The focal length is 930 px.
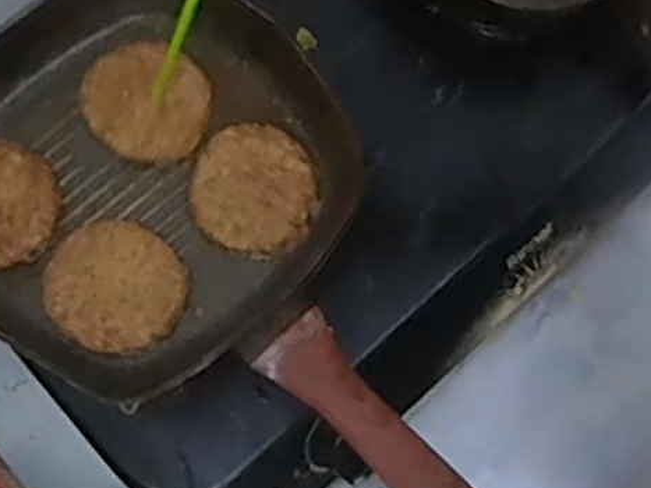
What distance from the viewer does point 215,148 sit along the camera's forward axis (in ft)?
1.854

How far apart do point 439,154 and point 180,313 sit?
0.670 ft

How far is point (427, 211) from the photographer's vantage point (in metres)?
0.615

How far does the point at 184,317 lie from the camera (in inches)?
21.30

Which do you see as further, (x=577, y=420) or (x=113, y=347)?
(x=577, y=420)

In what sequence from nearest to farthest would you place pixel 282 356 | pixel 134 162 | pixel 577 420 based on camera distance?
pixel 282 356
pixel 134 162
pixel 577 420

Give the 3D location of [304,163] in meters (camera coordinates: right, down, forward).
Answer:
(-0.013, -0.049, 0.565)

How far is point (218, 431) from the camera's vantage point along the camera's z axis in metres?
0.565

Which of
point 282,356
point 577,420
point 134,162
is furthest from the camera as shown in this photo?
point 577,420

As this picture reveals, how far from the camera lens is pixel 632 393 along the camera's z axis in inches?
26.46

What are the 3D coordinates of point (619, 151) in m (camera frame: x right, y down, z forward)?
(0.202, -0.064, 0.632)

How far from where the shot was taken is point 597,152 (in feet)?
2.022

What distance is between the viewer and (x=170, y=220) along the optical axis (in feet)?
1.852

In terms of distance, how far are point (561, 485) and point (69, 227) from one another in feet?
1.251

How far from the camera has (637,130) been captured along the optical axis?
25.06 inches

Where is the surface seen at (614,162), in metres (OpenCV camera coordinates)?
(0.198, -0.056, 0.632)

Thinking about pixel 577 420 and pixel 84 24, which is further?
pixel 577 420

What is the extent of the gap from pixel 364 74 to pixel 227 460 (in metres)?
0.264

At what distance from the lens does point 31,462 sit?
0.661 m

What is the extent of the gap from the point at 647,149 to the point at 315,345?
0.291m

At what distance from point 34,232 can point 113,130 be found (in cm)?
7.8

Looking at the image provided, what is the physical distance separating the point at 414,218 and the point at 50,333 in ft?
0.784
